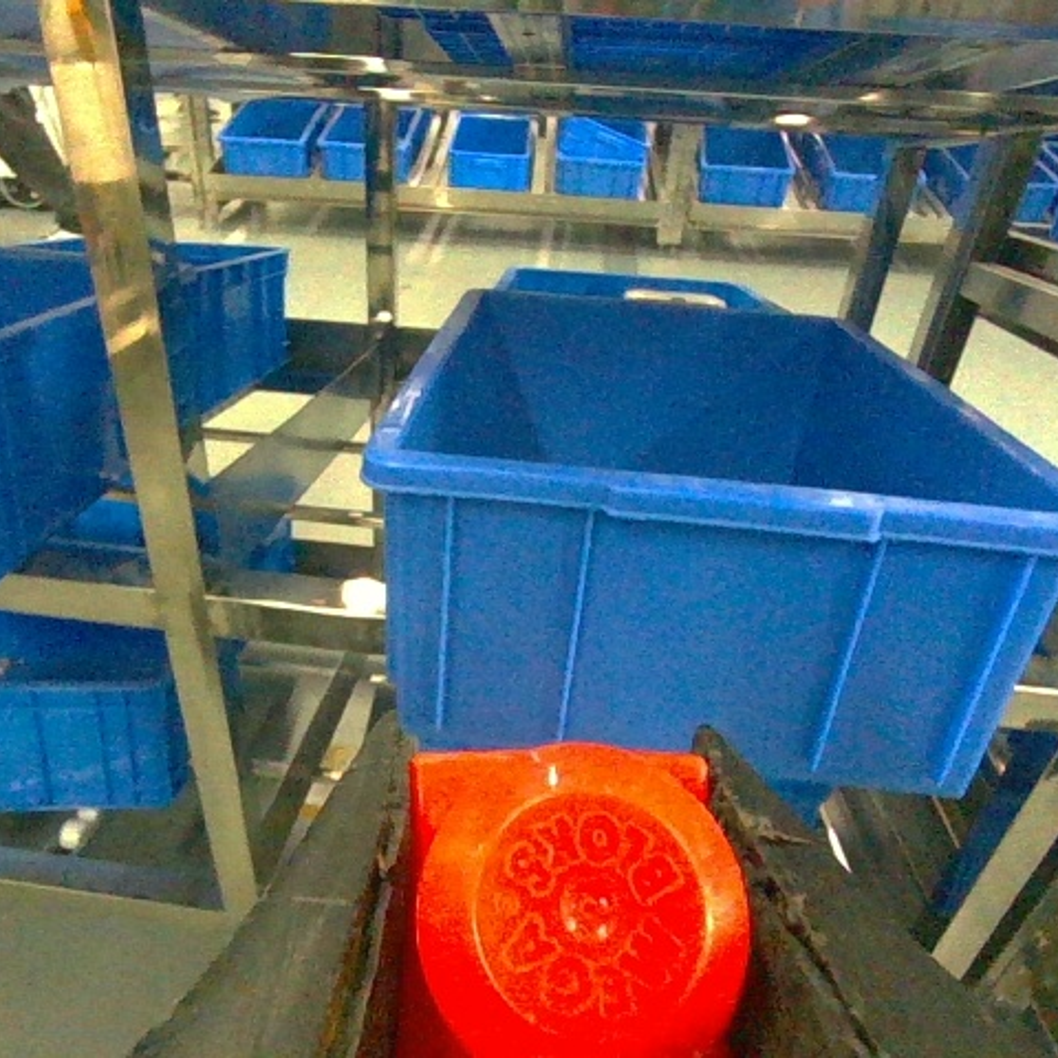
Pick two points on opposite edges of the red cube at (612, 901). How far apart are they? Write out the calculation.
Actual size ~ 2.8 cm
Opposite edges: (413, 901), (748, 901)
Apparent size = 748 - 413 = 335 px
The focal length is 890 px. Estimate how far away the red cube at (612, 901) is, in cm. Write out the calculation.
Distance from the camera = focal length * actual size / apparent size = 890 * 2.8 / 335 = 7.4 cm
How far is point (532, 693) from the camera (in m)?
0.480
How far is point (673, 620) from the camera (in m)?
0.449
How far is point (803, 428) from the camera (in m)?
0.866
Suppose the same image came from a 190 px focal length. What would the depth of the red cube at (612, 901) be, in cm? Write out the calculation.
Distance from the camera = focal length * actual size / apparent size = 190 * 2.8 / 335 = 1.6 cm
